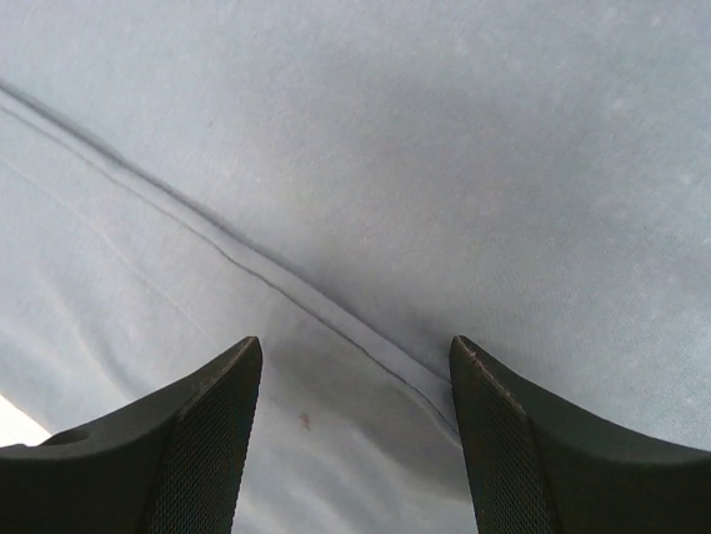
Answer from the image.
How much distance separates the camera from the spot at x=136, y=216? (Unit: cm)
17.6
How much distance separates the camera from the spot at x=576, y=101? (Unit: cm)
12.6
How much distance separates the camera from the spot at x=156, y=400? (Unit: cm)
9.4
